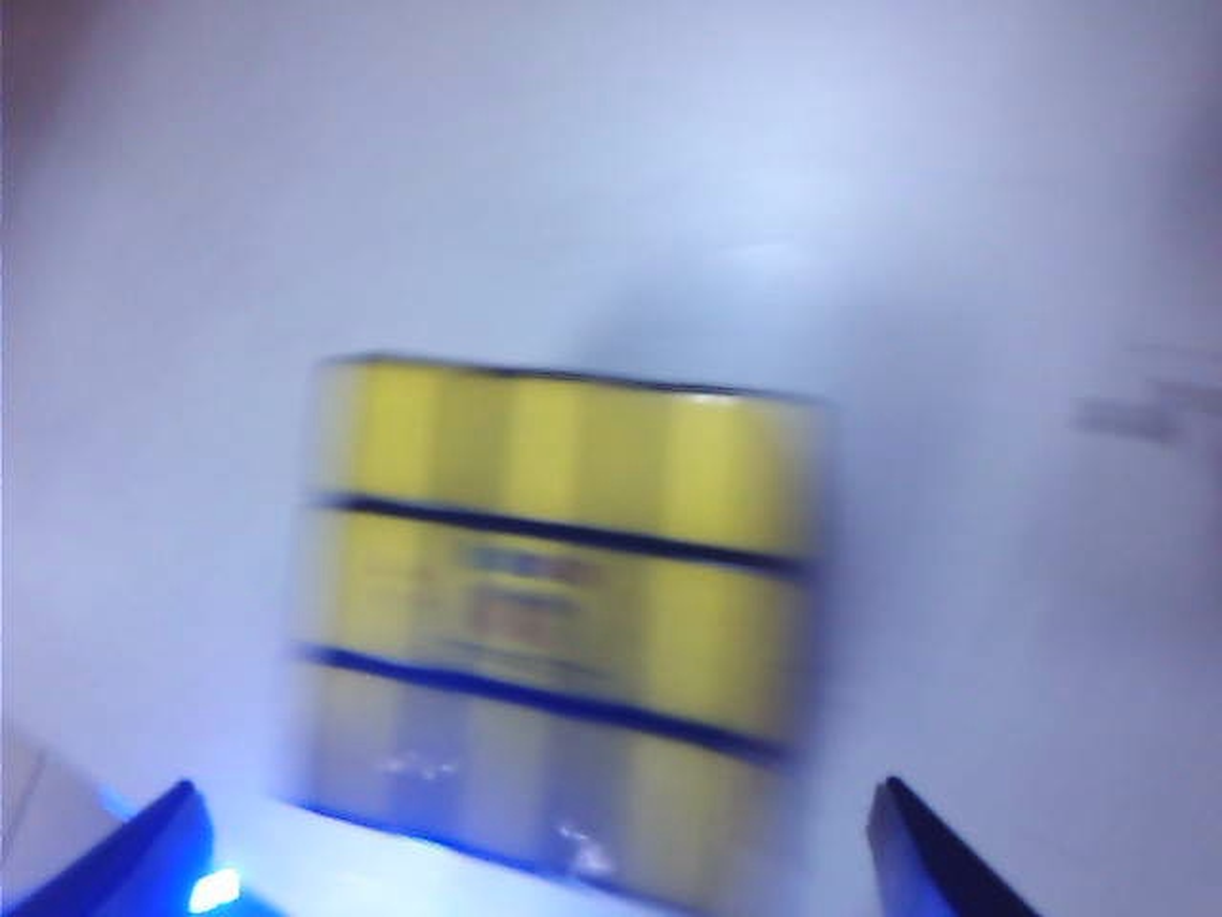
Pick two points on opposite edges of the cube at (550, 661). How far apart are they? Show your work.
Real span ≈ 5.8 cm
Endpoints: (530, 865), (579, 375)
Span in pixels = √((579 − 530)² + (865 − 375)²) = 492 px
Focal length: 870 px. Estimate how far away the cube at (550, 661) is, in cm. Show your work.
Depth = focal length × real span ÷ span in pixels = 870 × 5.8 ÷ 492 = 10.3 cm
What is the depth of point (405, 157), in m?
0.181
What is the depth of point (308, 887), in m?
0.169
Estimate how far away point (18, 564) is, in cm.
19.5
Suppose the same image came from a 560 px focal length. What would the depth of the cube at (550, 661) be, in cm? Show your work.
Depth = focal length × real span ÷ span in pixels = 560 × 5.8 ÷ 492 = 6.6 cm
